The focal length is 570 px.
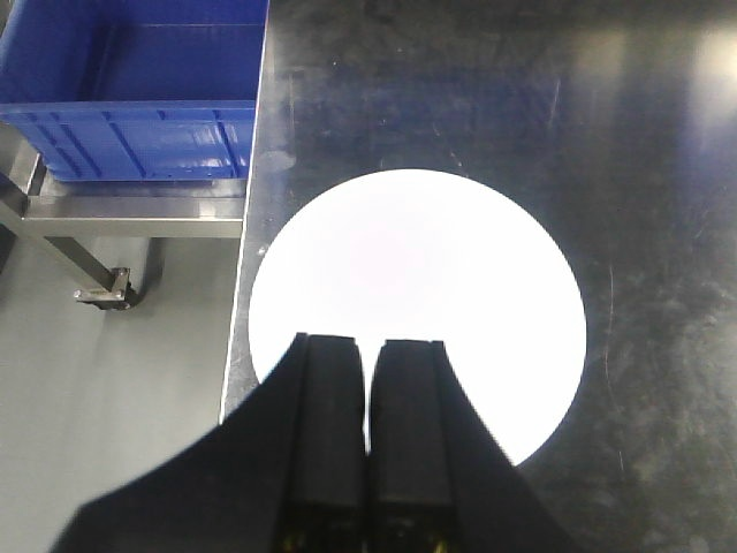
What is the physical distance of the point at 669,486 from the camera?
29.4 centimetres

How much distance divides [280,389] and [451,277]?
26.8 centimetres

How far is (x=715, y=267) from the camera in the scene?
347 millimetres

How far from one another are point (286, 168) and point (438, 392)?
0.311m

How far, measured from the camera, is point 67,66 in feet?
3.022

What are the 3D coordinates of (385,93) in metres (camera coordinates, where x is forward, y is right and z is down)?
(0.416, 0.021, -0.114)

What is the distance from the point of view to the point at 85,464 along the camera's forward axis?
3.612 ft

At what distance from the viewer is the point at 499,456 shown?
8.1cm

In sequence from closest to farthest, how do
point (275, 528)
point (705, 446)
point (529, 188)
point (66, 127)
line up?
point (275, 528) < point (705, 446) < point (529, 188) < point (66, 127)

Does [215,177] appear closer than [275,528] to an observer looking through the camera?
No

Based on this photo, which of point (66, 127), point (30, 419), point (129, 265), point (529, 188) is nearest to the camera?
point (529, 188)

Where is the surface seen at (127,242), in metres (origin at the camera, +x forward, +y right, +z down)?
(1.312, -0.523, -0.017)

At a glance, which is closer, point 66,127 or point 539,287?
point 539,287

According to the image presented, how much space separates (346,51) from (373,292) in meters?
0.197

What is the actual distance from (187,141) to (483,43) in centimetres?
47.5

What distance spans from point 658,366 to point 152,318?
1.096 m

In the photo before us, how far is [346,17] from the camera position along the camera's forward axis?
44.9 centimetres

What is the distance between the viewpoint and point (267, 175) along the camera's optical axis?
387 mm

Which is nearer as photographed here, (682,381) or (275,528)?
(275,528)

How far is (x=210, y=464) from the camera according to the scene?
72 mm

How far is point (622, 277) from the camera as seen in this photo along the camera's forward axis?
34.7 centimetres

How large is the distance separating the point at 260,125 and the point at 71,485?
982 mm

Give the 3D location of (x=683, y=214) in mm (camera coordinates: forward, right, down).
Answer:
(363, 206, -22)
